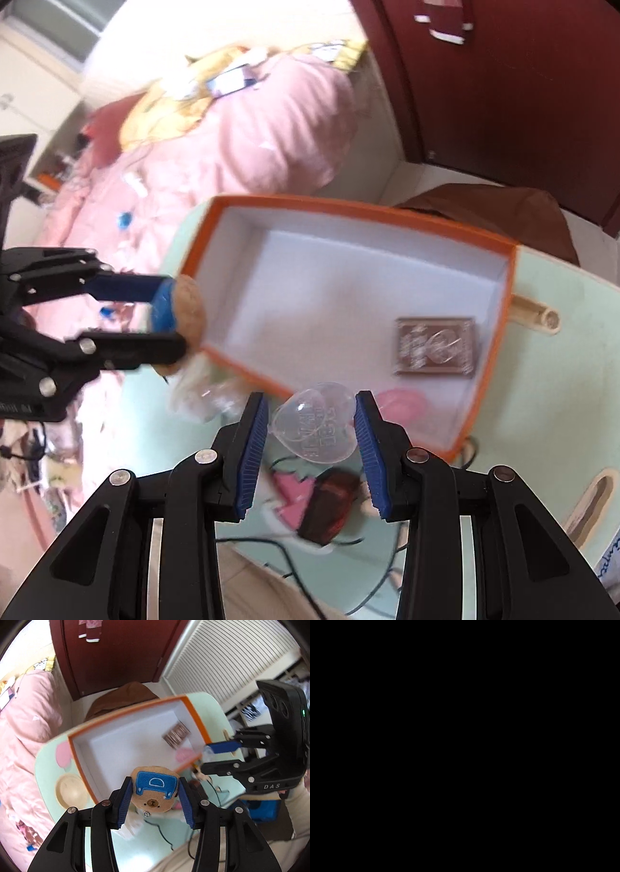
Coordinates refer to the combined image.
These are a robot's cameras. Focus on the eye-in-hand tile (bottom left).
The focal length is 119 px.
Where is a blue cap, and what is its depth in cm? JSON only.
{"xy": [155, 788], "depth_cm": 11.1}
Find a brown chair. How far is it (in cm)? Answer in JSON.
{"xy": [124, 697], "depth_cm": 57.8}
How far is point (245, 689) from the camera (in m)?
0.402
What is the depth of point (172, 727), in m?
0.224
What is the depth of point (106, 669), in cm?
67.1
